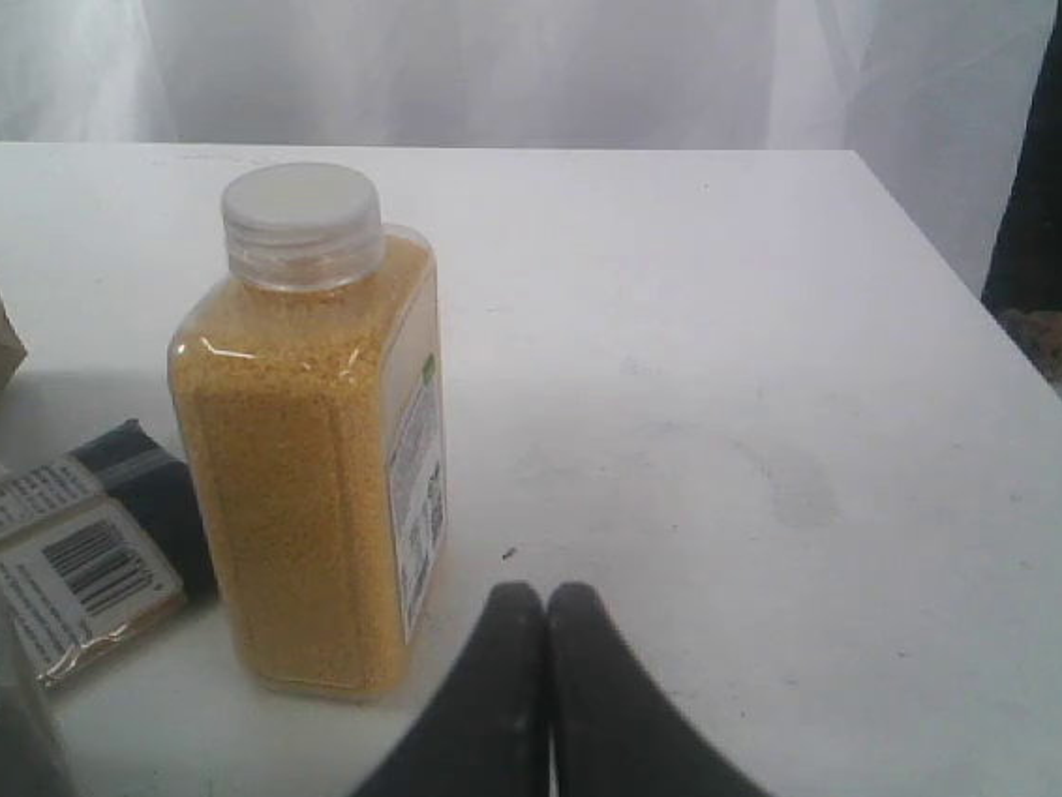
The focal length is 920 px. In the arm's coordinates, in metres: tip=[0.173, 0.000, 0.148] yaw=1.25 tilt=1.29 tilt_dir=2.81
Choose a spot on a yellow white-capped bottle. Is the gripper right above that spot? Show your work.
Yellow white-capped bottle: at (316, 452)
Spot straight below the gripper: below the picture
Error right in the picture: about -0.054 m
Error up in the picture: about 0.111 m
Picture right, in the arm's axes = (cos(yaw), sin(yaw)) = (cos(1.25), sin(1.25)) = (0.315, 0.949)
Picture up, in the arm's axes = (-sin(yaw), cos(yaw)) = (-0.949, 0.315)
Move = error right * picture right + error up * picture up = -0.054 * (0.315, 0.949) + 0.111 * (-0.949, 0.315) = (-0.122, -0.016) m
New position = tip + move = (0.173, 0.000) + (-0.122, -0.016) = (0.051, -0.016) m
Length of the move = sqrt((-0.122)^2 + (-0.016)^2) = 0.123 m
Lined up (within 0.02 m)? 0.123 >= 0.02, so no
